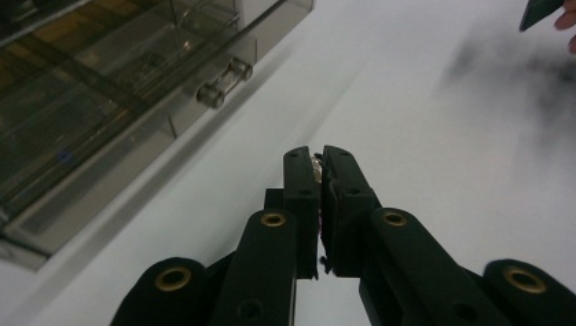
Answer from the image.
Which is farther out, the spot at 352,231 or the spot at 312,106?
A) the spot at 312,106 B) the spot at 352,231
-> A
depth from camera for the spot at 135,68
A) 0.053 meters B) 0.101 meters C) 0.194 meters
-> C
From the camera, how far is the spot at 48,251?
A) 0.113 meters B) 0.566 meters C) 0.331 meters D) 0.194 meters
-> A
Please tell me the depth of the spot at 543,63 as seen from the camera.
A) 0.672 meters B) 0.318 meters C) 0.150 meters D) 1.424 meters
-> B
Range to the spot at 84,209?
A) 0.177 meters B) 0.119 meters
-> B
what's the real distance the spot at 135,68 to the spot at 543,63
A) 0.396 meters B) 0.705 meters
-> A
